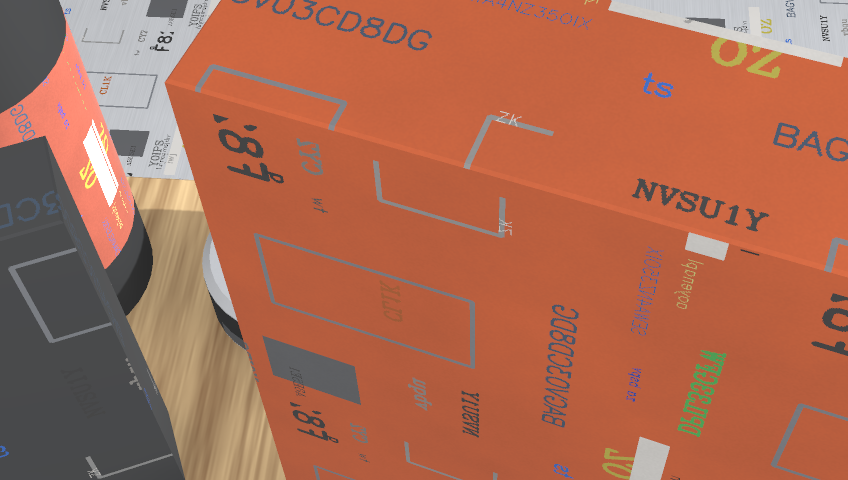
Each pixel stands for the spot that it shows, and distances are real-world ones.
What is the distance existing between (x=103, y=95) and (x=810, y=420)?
1439 millimetres

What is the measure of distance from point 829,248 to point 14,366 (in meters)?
0.285

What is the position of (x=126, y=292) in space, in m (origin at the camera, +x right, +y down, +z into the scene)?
(-0.138, 0.024, 0.571)

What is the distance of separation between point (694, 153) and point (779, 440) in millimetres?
85

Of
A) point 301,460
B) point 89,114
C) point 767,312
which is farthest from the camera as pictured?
point 89,114

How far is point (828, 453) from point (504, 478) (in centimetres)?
11.4

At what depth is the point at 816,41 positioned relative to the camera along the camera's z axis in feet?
5.333

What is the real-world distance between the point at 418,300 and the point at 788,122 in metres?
0.103

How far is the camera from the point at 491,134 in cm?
26.9

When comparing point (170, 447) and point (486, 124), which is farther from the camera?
point (170, 447)

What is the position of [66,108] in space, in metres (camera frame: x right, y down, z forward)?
(-0.139, -0.051, 0.478)

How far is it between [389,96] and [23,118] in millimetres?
231

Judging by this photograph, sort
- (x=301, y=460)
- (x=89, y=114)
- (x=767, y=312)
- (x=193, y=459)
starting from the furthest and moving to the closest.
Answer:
(x=193, y=459)
(x=89, y=114)
(x=301, y=460)
(x=767, y=312)

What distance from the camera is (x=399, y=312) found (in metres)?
0.326

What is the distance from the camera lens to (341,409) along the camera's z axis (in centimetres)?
39.0

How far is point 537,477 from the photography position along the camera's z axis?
0.375m

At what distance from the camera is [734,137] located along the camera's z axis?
266mm

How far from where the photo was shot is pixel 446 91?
276mm

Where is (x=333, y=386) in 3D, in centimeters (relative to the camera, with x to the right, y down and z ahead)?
(-2.8, 4.5, 37.9)

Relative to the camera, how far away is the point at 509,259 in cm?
28.6

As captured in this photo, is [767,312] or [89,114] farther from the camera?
[89,114]

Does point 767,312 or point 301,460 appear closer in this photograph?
point 767,312

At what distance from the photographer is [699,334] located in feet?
0.921
